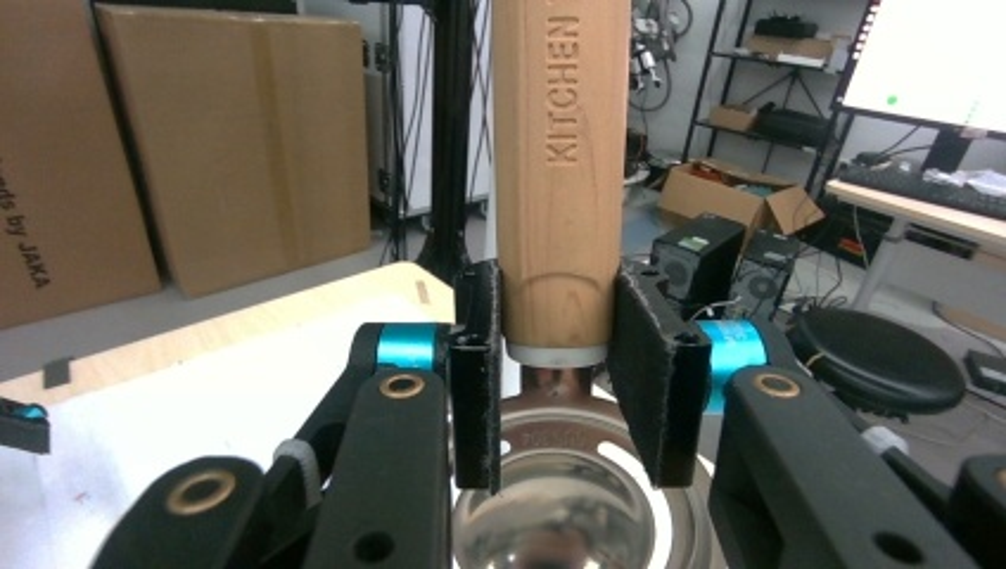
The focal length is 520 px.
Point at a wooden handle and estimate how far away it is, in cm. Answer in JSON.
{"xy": [561, 39], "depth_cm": 8.6}
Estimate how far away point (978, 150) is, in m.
1.92
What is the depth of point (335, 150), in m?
1.97
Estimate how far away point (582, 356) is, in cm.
10.1
